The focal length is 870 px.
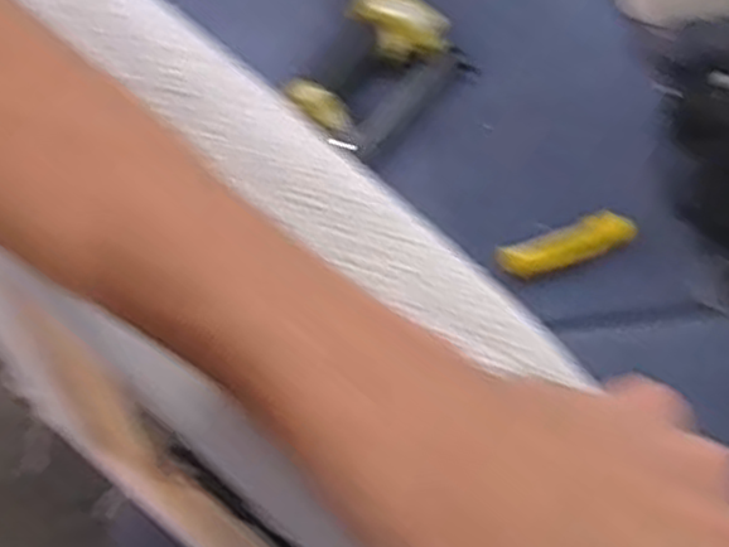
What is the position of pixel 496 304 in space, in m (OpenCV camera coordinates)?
(0.040, 0.008, 0.267)

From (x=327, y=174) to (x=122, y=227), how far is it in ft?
0.270

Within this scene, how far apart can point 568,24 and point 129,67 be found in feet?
2.318

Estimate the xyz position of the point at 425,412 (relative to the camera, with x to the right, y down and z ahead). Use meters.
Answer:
(0.013, 0.030, 0.200)

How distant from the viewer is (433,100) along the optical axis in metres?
0.850

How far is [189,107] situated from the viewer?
10.50 inches

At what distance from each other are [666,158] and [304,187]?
2.033ft

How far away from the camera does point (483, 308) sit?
26.5 cm

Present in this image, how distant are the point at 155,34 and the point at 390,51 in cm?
61.8

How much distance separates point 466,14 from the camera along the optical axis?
0.897 m

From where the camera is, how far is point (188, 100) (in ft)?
0.876

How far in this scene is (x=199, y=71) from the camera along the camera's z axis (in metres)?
0.271

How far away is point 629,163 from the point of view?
2.652ft

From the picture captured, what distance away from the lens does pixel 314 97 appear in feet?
2.692

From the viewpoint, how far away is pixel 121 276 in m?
0.204

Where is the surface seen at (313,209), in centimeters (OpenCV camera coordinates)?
(-1.6, -2.0, 26.3)
